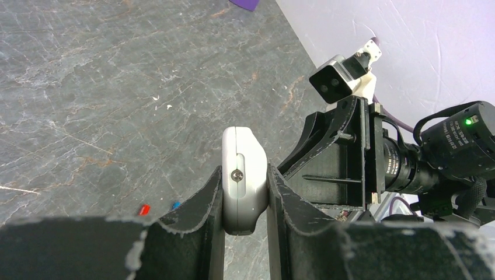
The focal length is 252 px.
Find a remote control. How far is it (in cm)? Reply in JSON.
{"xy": [244, 157], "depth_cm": 11.0}
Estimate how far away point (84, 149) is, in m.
0.328
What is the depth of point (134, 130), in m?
0.375
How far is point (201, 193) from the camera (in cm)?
10.3
